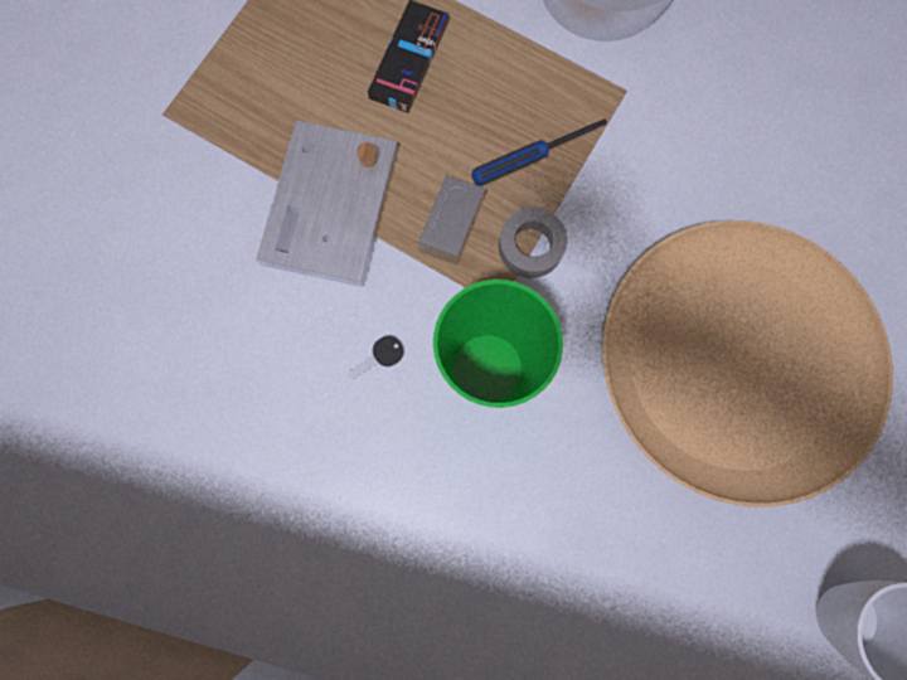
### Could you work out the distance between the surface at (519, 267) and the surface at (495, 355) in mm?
75 mm

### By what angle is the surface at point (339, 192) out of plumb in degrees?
90°

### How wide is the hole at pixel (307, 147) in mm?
11 mm

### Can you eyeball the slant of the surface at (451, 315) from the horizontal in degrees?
82°

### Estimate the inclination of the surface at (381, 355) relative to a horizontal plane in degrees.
1°

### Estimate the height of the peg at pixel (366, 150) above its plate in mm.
15 mm

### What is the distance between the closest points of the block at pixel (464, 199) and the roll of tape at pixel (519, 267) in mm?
25 mm

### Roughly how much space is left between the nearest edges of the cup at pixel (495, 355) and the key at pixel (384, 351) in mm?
39 mm

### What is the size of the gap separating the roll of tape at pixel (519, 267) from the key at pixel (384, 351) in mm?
110 mm

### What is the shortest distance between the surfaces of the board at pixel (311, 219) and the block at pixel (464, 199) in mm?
39 mm

